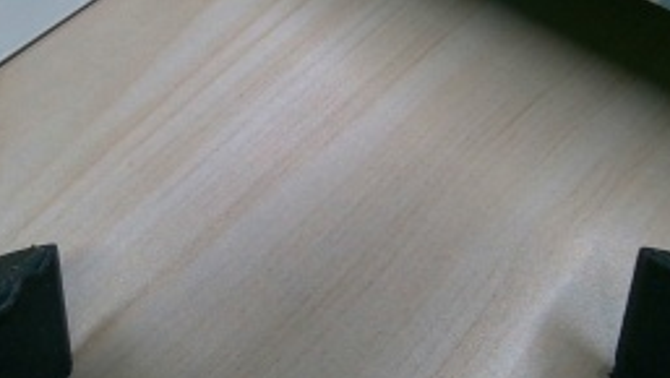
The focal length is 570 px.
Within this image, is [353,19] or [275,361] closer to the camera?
[275,361]

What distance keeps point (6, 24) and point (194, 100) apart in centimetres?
5.0

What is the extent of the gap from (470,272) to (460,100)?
4.0 centimetres

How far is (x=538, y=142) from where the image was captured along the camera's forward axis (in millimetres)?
122

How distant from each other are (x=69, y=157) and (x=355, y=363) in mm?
71

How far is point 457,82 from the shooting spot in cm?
12.9

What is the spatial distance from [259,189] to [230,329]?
29mm

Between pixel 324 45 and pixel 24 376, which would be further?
pixel 324 45

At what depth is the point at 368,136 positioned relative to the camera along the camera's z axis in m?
0.12

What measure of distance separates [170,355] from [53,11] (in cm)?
8.8

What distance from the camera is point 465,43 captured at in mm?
135

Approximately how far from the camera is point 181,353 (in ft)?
0.31

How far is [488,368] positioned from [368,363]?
0.02 m

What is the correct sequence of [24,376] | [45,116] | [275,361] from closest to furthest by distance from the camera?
[24,376], [275,361], [45,116]

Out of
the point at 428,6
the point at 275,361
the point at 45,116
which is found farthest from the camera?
the point at 428,6

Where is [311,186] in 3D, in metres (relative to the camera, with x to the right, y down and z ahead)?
(-0.005, 0.000, 0.113)

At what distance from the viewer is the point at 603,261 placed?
10.8cm

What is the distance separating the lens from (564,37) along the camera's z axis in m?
0.14

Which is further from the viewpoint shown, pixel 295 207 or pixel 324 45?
pixel 324 45

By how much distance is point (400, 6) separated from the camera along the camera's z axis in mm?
140

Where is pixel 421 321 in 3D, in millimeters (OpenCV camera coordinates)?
(15, 24, 100)

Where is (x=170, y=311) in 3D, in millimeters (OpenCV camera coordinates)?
(-29, 22, 98)

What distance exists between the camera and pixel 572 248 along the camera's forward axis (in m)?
0.11
